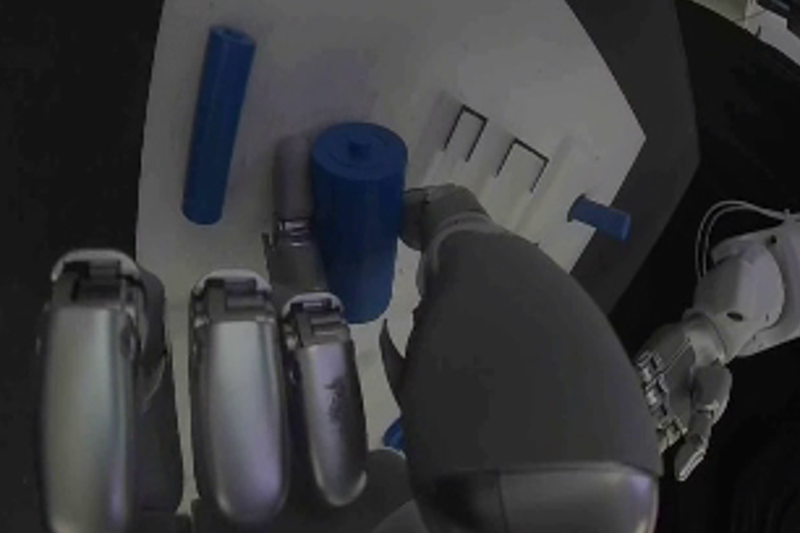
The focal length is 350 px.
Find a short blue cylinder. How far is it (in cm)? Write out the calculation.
Position in the image: (356, 215)
Edges: (312, 223), (401, 223)
Apparent size = 401 - 312 = 89 px
True size ≈ 3.1 cm
Depth = focal length × true size / apparent size = 350 × 3.1 / 89 = 12.2 cm
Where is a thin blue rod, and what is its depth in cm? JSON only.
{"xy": [215, 118], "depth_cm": 9.6}
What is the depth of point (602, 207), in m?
0.237
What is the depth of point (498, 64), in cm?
15.7
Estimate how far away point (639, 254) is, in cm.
51.3
